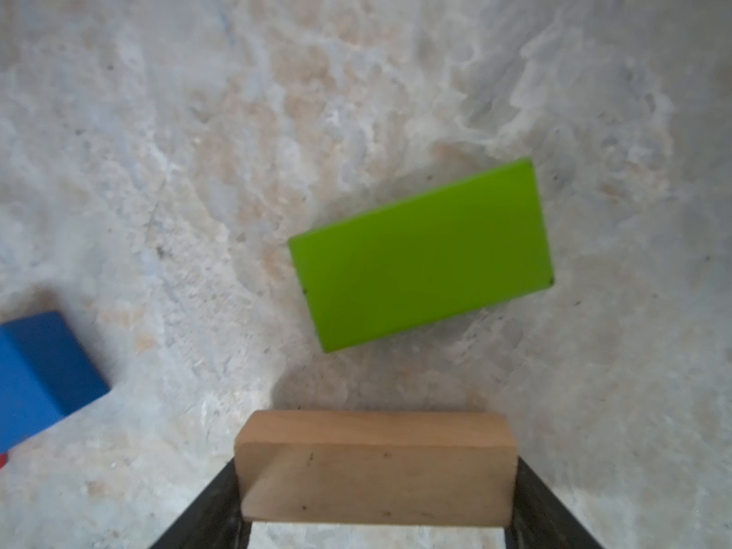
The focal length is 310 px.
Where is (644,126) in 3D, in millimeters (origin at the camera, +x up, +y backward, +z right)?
(35, -80, 72)

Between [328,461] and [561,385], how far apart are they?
0.07 metres

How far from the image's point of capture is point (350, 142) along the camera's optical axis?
87 mm

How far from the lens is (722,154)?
0.08 meters

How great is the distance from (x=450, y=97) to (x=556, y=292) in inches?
2.31

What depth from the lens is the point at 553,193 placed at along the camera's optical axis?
3.30 inches

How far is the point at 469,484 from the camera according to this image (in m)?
0.08

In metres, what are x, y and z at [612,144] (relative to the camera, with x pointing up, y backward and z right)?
(0.032, -0.081, 0.065)

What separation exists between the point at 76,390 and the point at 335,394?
3.12 inches

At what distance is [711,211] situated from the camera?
0.08 metres

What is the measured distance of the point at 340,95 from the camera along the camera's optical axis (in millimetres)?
86

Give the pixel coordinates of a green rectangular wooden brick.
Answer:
(421, 254)

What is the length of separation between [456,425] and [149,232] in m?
0.10

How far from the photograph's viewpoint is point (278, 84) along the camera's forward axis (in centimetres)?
8.7

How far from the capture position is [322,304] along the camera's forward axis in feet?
0.26
